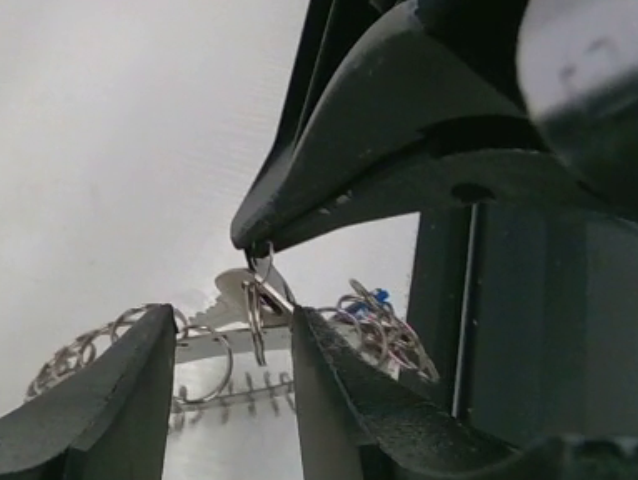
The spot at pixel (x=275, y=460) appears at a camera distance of 31.8 cm.
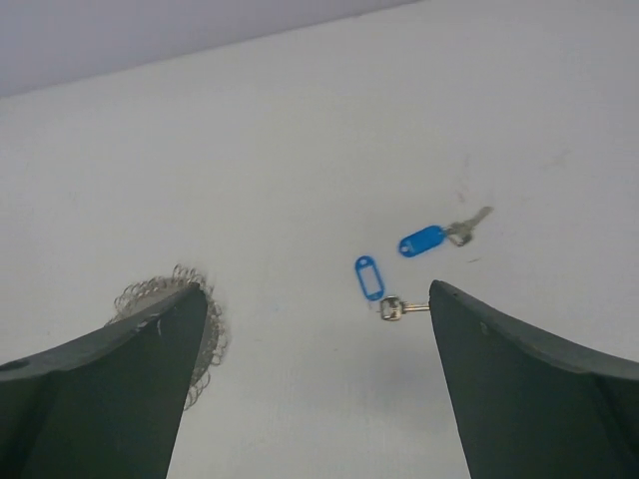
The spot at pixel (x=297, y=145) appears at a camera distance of 48.3 cm.
